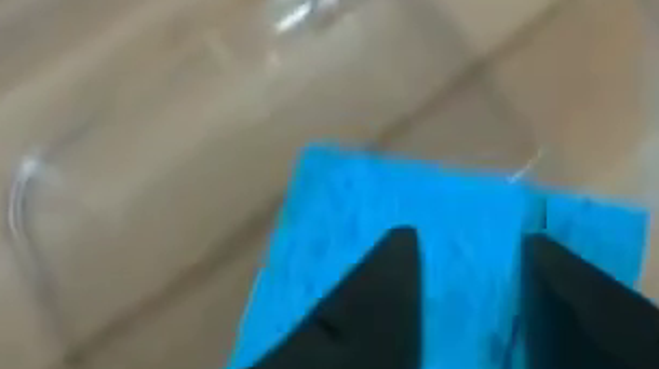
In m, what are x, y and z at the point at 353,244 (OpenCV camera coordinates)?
(0.007, 0.017, 0.200)

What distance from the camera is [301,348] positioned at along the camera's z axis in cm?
7.0

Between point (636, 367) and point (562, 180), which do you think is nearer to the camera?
point (636, 367)

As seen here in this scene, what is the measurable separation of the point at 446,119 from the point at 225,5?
9.6 centimetres

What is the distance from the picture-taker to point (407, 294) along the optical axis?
0.083 m

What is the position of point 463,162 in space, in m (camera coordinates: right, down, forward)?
(0.049, -0.008, 0.251)

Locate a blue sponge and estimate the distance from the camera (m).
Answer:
[331, 221], 0.203 m

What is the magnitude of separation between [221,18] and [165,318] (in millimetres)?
112

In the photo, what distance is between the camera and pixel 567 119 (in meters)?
0.252

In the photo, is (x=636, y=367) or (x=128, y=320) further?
(x=128, y=320)

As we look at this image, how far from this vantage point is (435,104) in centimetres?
25.7

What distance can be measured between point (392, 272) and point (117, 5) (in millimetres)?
222

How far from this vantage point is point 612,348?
0.221ft

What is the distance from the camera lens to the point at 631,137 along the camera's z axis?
0.248m

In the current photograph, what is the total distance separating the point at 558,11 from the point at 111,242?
0.187m

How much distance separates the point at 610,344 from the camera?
0.223 feet

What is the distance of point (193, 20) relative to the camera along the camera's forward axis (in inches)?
10.71
